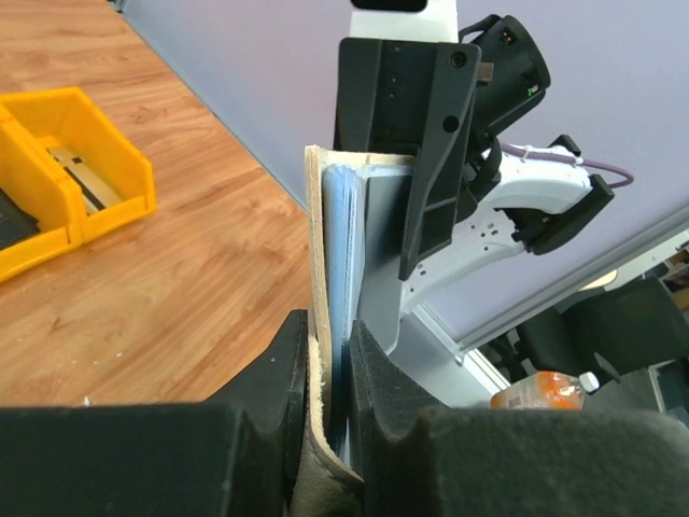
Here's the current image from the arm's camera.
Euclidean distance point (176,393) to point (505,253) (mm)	432
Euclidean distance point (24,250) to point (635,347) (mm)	2641
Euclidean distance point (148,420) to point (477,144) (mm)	345
